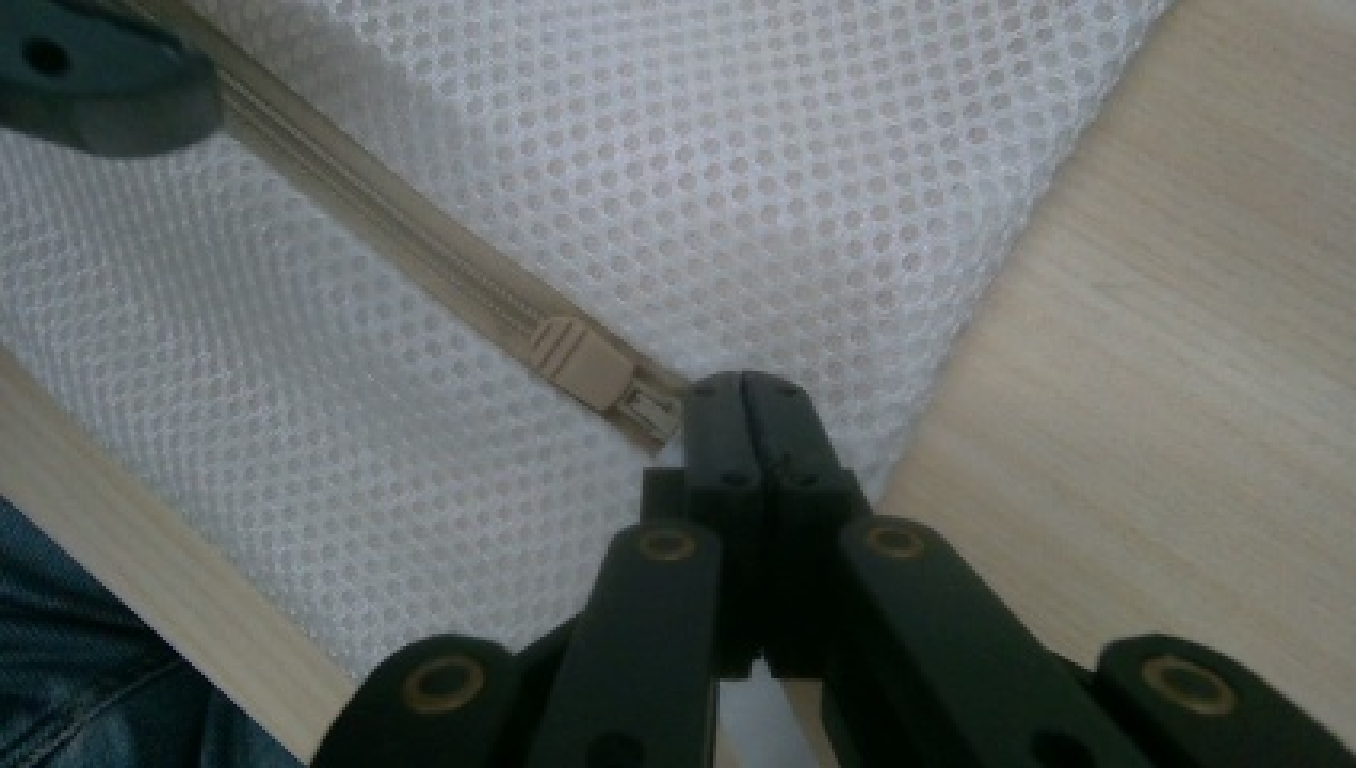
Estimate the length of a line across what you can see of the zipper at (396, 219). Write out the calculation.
Physical size ≈ 1.3 cm
Opposite edges: (374, 249), (417, 193)
Apparent size = √((417 - 374)² + (249 - 193)²) = 71 px
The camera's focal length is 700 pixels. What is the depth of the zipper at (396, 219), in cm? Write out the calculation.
Distance from the camera = focal length · physical size / apparent size = 700 · 1.3 / 71 = 12.8 cm
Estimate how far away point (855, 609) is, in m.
0.061
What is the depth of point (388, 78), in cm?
12.4
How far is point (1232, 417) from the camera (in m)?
0.102
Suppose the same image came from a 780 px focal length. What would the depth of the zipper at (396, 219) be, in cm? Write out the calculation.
Distance from the camera = focal length · physical size / apparent size = 780 · 1.3 / 71 = 14.3 cm
